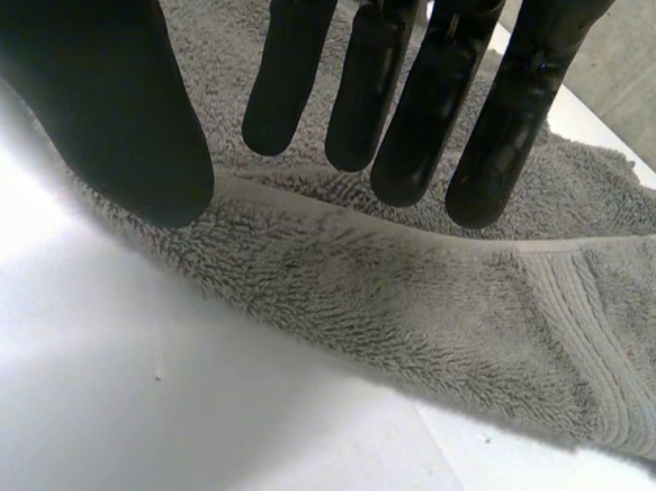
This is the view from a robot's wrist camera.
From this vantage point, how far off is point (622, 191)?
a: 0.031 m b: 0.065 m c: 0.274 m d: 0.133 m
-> c
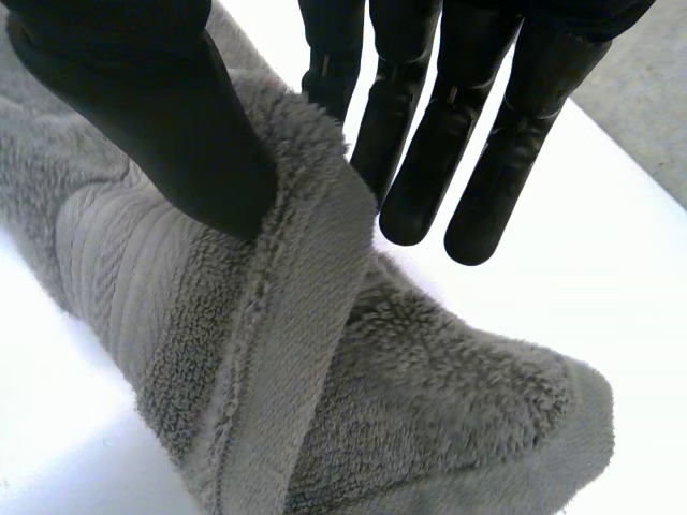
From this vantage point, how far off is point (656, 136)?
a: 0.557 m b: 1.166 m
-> a
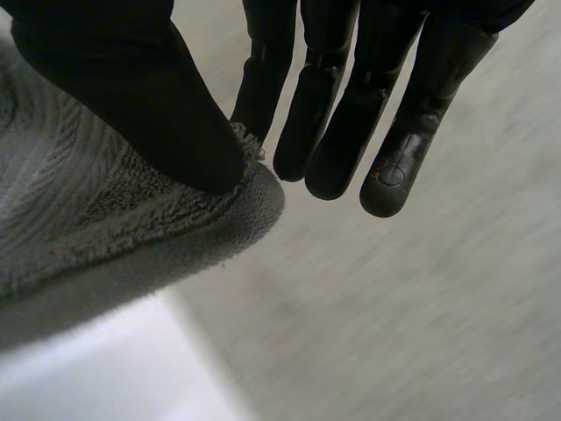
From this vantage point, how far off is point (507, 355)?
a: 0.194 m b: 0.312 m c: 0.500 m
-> c
